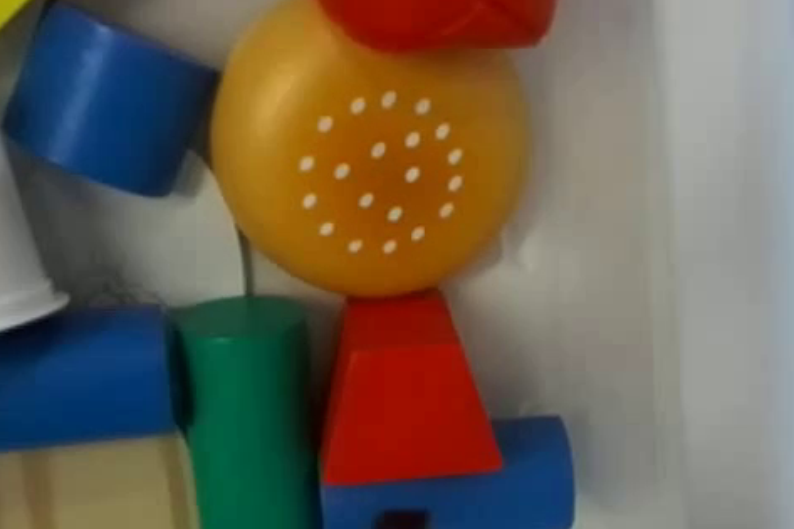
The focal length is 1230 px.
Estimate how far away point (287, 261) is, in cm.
27.7
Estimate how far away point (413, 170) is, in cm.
26.6
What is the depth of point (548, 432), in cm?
30.2
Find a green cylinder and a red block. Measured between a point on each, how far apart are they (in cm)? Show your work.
Green cylinder: pixel (245, 333), depth ≈ 27.1 cm
Red block: pixel (403, 408), depth ≈ 26.9 cm
Offset in the image plane ≈ 3.9 cm
Depth offset = 27.1 - 26.9 = 0.2 cm
Straight-line distance = √(offset in the image plane² + depth offset²) = √(3.9² + 0.2²) = 3.9 cm
